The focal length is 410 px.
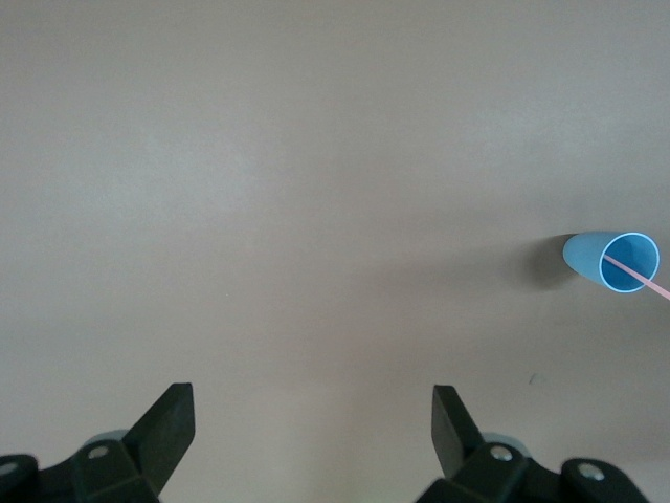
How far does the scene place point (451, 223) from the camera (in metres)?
0.60

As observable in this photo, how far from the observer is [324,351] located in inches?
24.67

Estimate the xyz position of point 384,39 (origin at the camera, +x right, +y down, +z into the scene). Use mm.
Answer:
(64, -299, 557)

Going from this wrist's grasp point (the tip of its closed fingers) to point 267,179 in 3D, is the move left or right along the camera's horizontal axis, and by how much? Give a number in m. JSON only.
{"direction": "left", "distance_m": 0.091}

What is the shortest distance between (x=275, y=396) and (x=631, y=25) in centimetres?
74.6

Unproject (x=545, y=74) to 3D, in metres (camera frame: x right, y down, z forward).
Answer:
(0.295, -0.257, 0.571)

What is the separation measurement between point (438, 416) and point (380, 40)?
0.55 metres

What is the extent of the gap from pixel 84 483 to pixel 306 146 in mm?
526

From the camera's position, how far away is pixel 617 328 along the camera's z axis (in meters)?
0.64

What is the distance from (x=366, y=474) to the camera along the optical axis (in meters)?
0.66

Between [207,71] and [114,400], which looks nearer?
[207,71]

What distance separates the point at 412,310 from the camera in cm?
62.0

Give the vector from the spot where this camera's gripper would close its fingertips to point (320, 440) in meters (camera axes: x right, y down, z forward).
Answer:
(-0.018, 0.234, 0.486)

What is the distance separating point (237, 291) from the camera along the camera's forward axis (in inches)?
23.94

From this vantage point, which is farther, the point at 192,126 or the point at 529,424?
the point at 529,424

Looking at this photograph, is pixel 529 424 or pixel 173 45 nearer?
pixel 173 45

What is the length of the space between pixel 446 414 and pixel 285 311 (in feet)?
1.64

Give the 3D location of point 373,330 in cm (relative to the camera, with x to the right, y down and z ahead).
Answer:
(5.4, 11.4, 62.4)

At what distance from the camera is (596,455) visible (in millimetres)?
669

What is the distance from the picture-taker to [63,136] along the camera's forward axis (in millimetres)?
566

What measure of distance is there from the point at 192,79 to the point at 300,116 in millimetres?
158

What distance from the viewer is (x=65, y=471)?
104mm

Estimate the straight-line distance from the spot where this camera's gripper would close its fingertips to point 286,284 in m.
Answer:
0.45

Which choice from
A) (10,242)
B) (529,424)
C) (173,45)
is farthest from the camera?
(529,424)

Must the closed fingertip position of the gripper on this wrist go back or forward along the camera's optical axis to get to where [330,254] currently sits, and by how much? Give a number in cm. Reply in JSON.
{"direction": "forward", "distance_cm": 43.9}

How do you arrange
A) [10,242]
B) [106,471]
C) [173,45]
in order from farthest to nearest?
[10,242], [173,45], [106,471]

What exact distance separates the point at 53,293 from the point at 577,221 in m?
0.79
